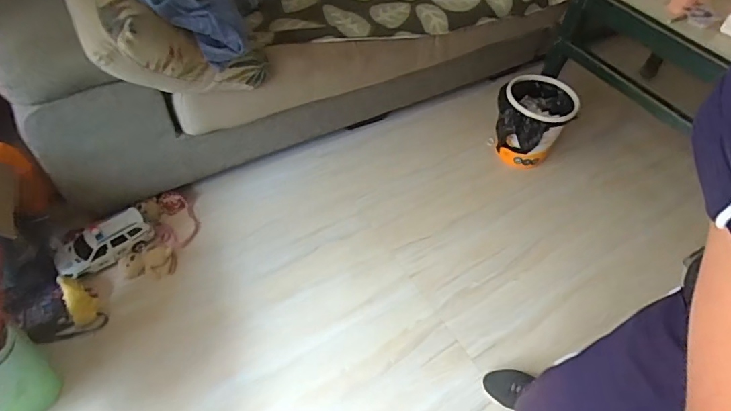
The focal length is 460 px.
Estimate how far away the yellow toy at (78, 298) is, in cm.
117.9
